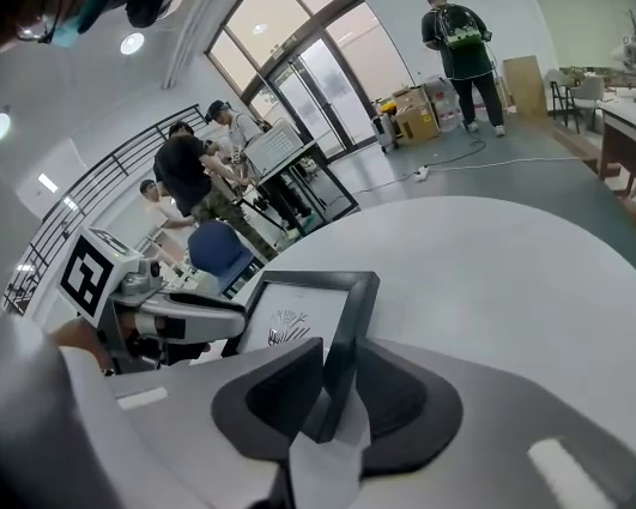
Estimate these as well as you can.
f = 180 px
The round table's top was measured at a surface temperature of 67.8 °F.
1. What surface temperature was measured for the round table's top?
The round table's top was measured at 67.8 °F.
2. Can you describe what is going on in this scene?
A gripper is holding a dark picture frame at a round white table, with a second gripper-like device bearing a black-and-white square marker beside it. In the background, several people stand around a work table near a railing, and another person with a backpack stands near some cardboard boxes. The room is bright, with large glass doors and pale walls.
3. Pixel (394, 135) is how far from the blue chair at pixel (219, 250) in m?
2.81 m
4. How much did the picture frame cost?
The photo doesn't show the frame's price, so I can't tell.
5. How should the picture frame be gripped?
Gently by its edge, without pressing the picture.
6. Would you say pixel (394, 135) is behind the small group at pixel (195, 176), depth-wise, from the camera's view?
yes
7. Depth check: is the blue chair at pixel (219, 250) in front of pixel (444, 242) from the camera's point of view?
no
